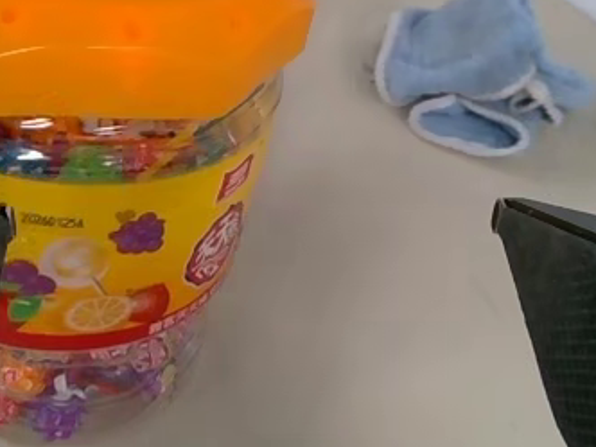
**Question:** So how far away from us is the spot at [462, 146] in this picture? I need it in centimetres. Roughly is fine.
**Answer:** 53 centimetres.

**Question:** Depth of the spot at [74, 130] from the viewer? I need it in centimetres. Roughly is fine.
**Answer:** 18 centimetres.

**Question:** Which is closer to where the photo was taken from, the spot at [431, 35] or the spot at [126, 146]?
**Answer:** The spot at [126, 146].

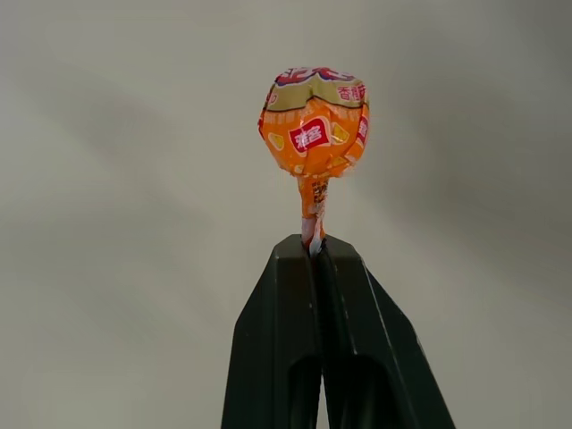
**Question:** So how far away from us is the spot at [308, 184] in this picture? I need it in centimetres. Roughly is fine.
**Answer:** 8 centimetres.

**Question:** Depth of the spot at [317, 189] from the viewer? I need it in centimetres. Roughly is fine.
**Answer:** 8 centimetres.

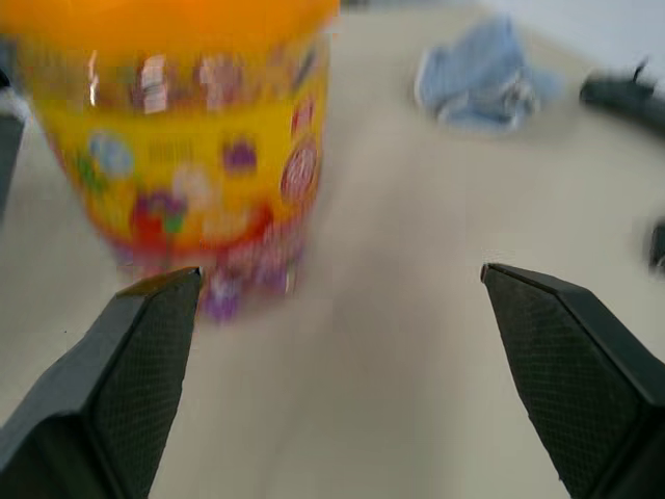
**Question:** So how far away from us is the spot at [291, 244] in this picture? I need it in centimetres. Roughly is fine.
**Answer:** 24 centimetres.

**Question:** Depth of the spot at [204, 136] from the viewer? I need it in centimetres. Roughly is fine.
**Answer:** 16 centimetres.

